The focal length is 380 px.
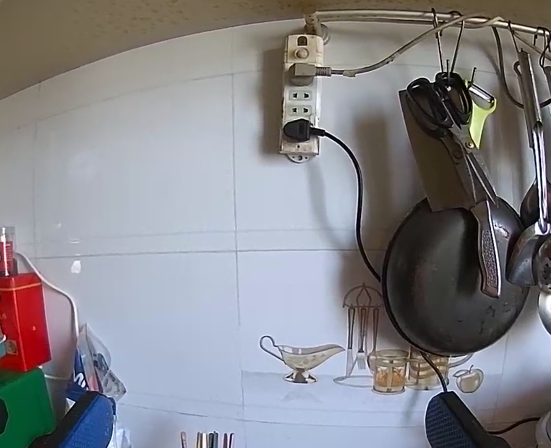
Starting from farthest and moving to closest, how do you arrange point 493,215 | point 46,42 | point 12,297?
point 12,297
point 46,42
point 493,215

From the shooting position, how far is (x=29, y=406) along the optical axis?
554mm

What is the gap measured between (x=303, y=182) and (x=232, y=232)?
136 mm

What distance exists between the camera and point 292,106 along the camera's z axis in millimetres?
546

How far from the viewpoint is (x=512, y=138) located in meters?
0.514

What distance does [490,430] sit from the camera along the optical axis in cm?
51.0

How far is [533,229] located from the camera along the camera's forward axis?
428 mm

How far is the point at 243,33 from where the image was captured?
59.6 cm

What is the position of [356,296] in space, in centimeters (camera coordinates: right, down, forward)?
(12.3, 10.8, 56.3)

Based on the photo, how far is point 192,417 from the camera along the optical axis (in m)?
0.613

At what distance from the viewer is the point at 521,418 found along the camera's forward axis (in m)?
0.501

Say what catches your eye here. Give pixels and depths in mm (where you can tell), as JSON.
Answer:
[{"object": "black pan", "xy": [451, 284], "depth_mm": 455}, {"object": "black cord", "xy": [358, 174]}]

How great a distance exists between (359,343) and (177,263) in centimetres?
32.2

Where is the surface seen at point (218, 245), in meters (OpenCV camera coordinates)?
(-0.090, 0.033, 0.603)

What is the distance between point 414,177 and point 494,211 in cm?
14.1

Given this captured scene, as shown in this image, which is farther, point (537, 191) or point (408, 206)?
point (408, 206)

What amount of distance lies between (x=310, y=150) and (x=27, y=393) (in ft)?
2.186

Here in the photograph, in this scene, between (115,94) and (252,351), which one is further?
(115,94)
